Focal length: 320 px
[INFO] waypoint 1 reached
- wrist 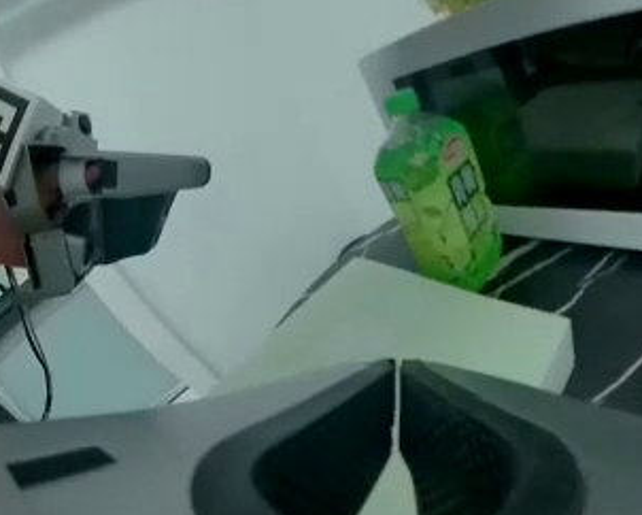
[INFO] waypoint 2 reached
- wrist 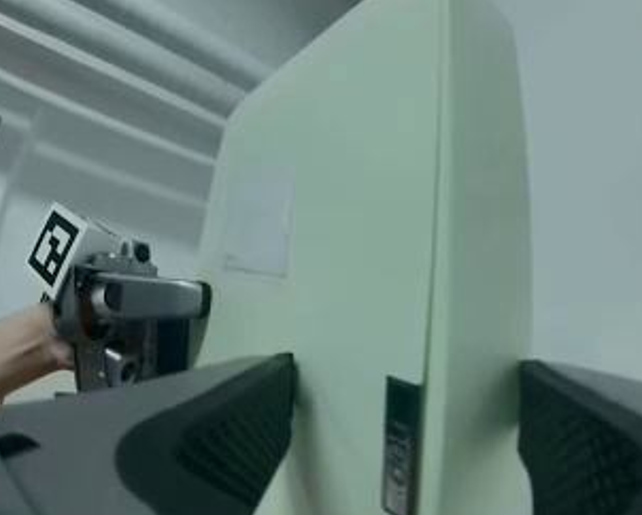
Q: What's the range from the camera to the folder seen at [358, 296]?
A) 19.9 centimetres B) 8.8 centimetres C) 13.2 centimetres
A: B) 8.8 centimetres
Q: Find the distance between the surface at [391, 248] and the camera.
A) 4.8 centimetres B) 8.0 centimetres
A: B) 8.0 centimetres
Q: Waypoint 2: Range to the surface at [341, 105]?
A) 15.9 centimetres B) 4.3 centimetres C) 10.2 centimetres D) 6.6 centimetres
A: C) 10.2 centimetres
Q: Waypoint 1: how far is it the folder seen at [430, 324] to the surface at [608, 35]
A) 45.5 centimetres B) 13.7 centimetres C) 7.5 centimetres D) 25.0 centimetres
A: D) 25.0 centimetres
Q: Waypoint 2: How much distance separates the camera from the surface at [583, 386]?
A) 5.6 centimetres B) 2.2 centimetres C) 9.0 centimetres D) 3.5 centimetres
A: A) 5.6 centimetres
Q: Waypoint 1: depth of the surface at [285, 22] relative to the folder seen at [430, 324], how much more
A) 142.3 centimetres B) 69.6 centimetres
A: B) 69.6 centimetres
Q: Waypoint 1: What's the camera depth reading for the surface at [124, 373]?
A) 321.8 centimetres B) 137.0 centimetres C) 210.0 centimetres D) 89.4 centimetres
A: B) 137.0 centimetres
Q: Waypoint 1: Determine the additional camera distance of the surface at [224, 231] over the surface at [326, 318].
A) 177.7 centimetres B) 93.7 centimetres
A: B) 93.7 centimetres
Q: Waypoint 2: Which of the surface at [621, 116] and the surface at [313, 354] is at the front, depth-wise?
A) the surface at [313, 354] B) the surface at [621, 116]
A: A) the surface at [313, 354]
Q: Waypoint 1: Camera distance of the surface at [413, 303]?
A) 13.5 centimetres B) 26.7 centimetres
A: B) 26.7 centimetres
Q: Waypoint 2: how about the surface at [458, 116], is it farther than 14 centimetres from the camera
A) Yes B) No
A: B) No
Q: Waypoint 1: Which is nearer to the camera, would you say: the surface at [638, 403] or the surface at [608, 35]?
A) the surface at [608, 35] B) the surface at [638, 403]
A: A) the surface at [608, 35]
